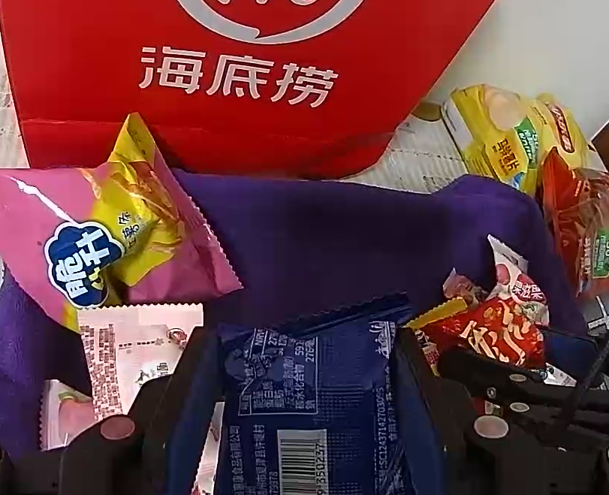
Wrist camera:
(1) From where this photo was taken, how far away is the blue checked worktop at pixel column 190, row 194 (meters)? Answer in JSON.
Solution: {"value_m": null}
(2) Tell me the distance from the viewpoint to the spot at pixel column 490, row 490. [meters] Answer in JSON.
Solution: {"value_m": 0.064}
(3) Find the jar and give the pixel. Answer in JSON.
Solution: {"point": null}
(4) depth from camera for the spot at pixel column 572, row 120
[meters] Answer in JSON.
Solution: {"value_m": 0.396}
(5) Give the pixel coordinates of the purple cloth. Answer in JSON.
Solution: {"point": [348, 226]}
